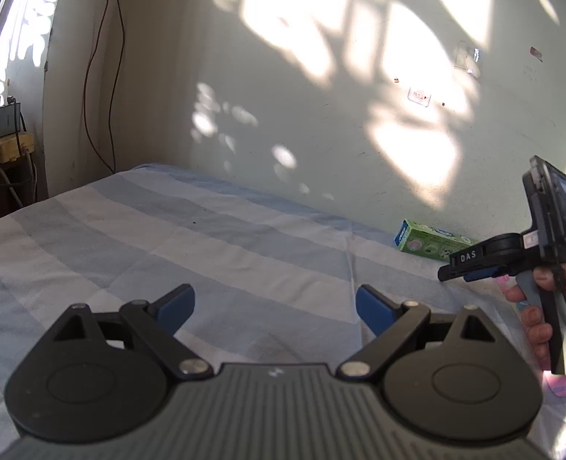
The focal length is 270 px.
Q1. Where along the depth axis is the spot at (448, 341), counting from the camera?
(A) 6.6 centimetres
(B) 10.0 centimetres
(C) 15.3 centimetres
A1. A

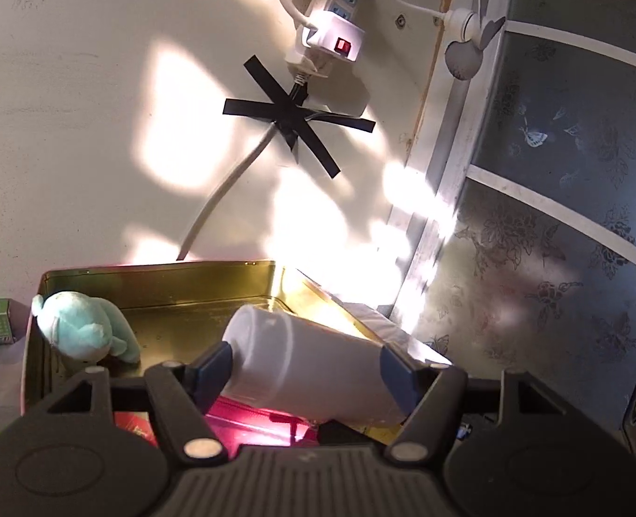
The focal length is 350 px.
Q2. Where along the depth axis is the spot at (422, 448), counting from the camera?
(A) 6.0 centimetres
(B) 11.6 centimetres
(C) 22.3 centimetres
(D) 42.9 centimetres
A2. A

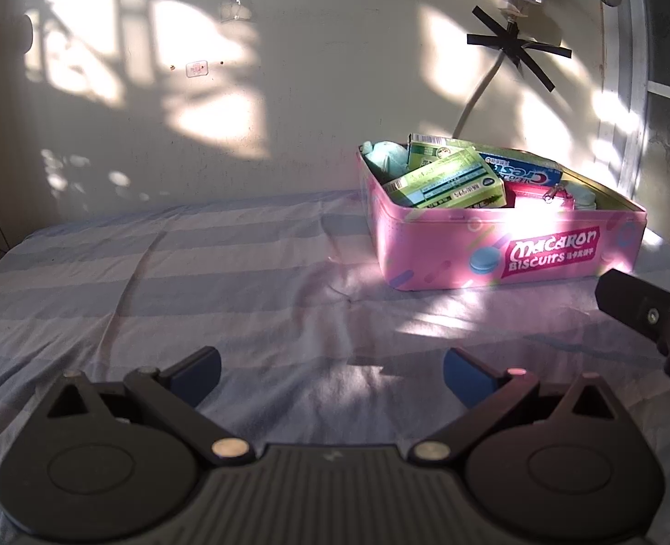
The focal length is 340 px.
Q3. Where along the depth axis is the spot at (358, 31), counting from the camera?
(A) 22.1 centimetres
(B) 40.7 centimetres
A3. B

